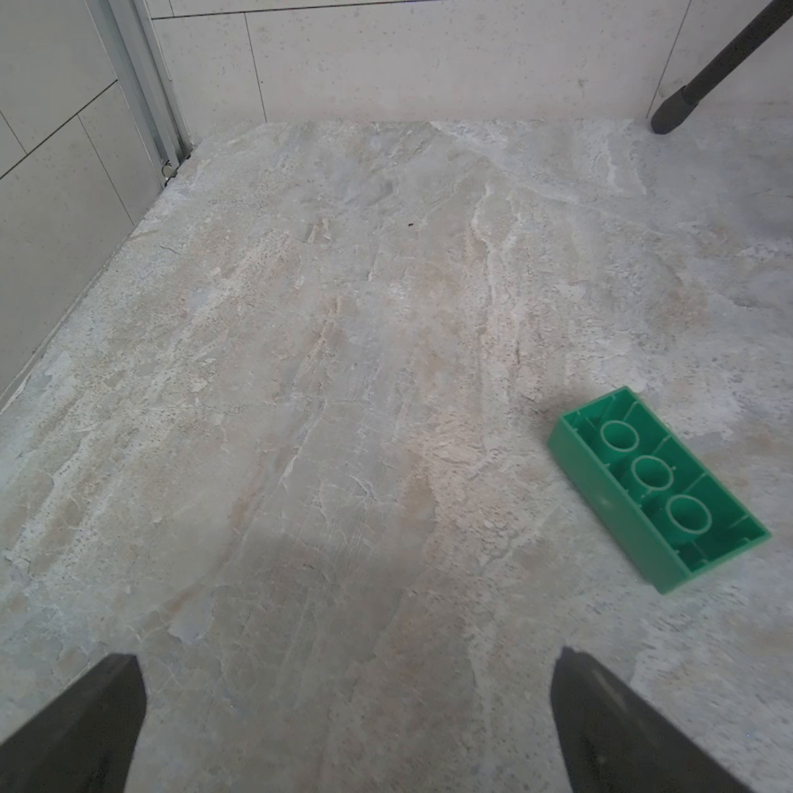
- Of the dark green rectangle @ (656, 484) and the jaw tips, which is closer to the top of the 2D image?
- the dark green rectangle @ (656, 484)
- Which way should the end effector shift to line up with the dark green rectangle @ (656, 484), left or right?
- right
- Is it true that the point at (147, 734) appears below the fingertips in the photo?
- yes
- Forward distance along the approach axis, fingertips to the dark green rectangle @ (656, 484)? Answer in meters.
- 0.063 m
